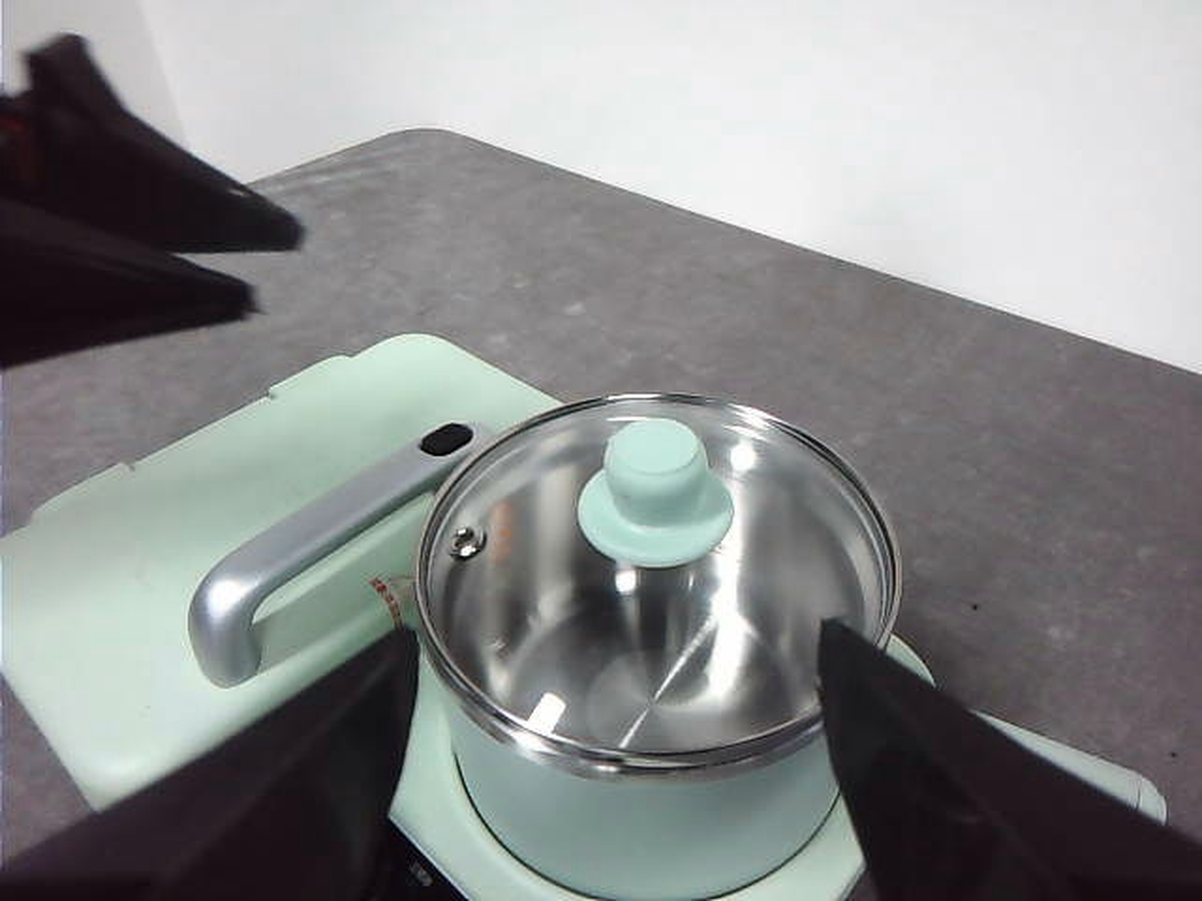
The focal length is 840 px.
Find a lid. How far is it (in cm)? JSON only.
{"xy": [716, 511], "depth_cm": 26.2}
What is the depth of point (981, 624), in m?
0.430
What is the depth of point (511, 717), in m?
0.234
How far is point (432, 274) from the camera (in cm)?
73.5
